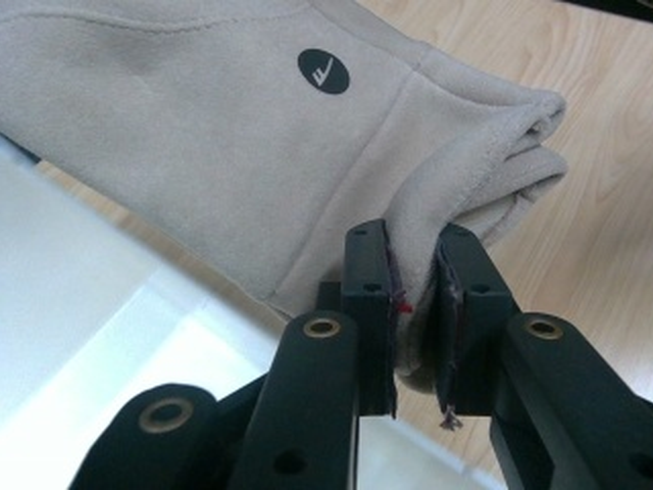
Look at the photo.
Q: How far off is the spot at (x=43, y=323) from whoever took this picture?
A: 35.9cm
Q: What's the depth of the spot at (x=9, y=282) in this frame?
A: 38.8cm
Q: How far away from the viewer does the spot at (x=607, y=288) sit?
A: 29.2cm
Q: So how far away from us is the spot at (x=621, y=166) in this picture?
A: 34.2cm
